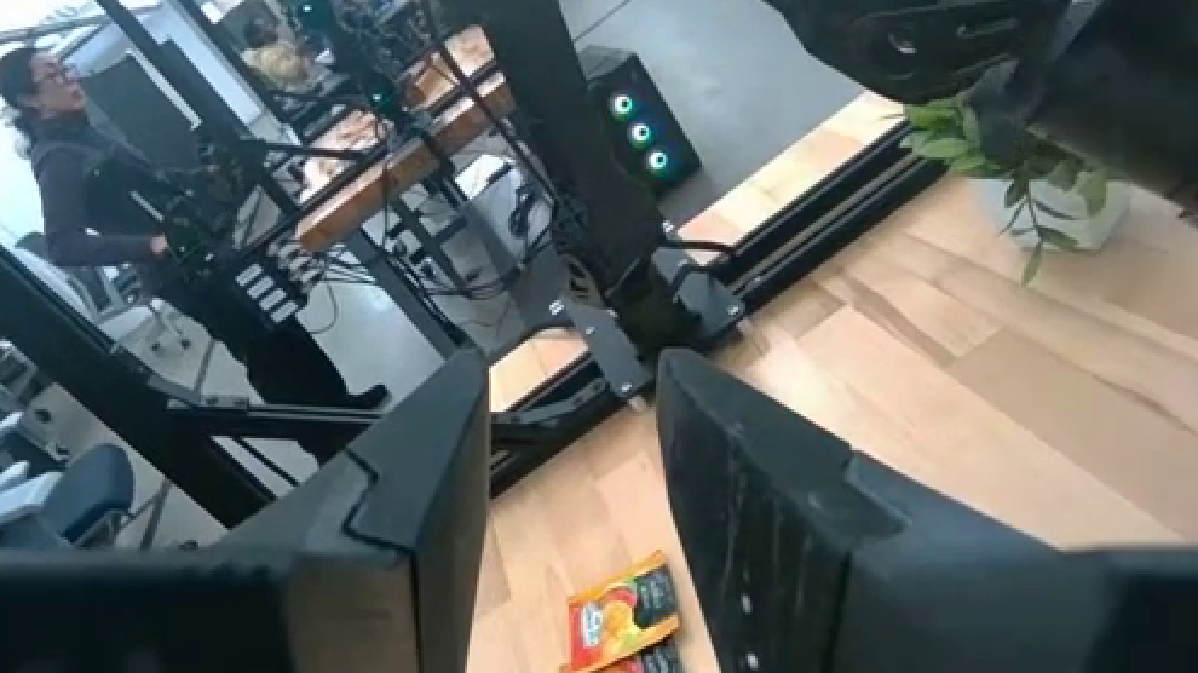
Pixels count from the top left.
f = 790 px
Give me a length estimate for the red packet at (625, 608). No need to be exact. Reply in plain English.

End to end, the red packet at (625, 608) spans about 7 cm.

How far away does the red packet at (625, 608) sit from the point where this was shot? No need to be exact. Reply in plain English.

In camera coordinates, the red packet at (625, 608) has a depth of 50 cm.

